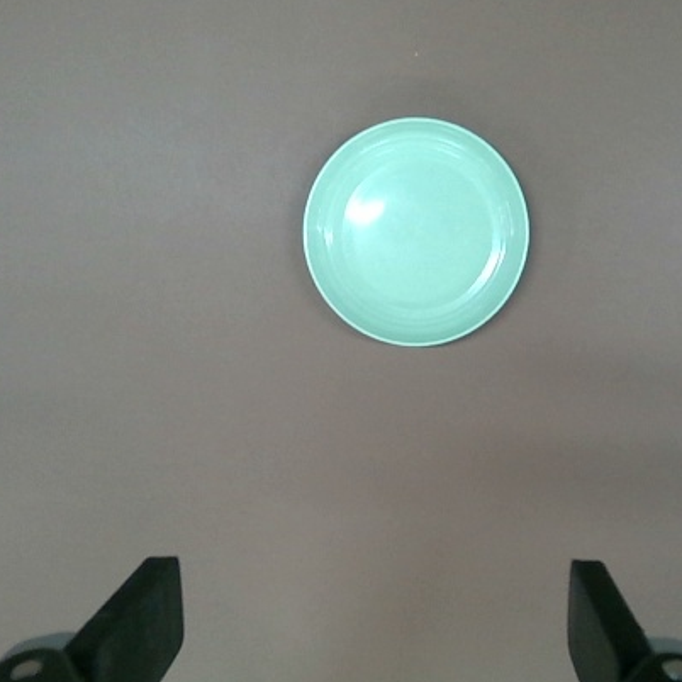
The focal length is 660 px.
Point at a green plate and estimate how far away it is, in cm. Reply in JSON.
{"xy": [416, 212], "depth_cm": 60.0}
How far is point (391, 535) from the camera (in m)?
0.648
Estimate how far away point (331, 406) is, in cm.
63.1
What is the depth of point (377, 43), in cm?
58.5
